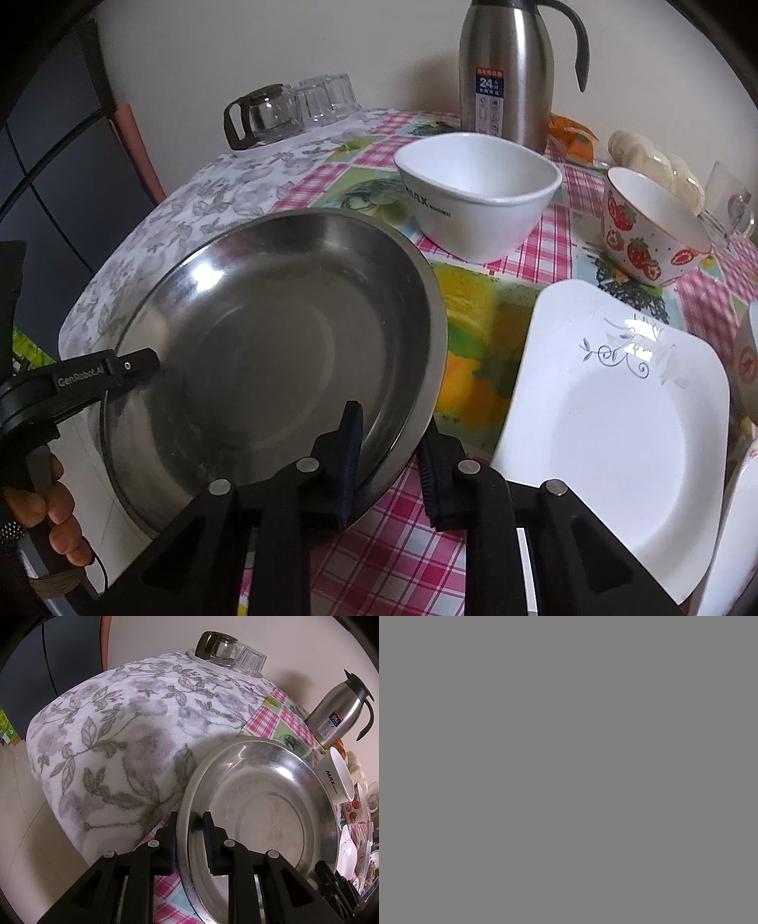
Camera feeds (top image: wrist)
Measured from the camera, the steel plate located at (266, 342) sits behind the white square plate located at (616, 427) by 6.1 centimetres.
A string stretched from the steel plate located at (266, 342) to the white square plate located at (616, 427) would measure 21.6 centimetres.
The point at (178, 143) and the point at (300, 402) differ in depth, and the closer of them is the point at (300, 402).
Along the camera's viewing axis, the point at (573, 209) is 22.5 centimetres out.
